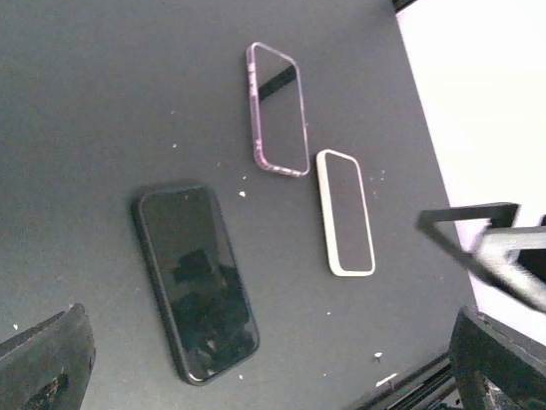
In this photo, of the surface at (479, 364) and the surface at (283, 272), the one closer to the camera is the surface at (479, 364).
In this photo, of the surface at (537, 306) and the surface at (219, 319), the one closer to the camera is the surface at (537, 306).
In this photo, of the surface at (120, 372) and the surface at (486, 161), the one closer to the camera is the surface at (120, 372).
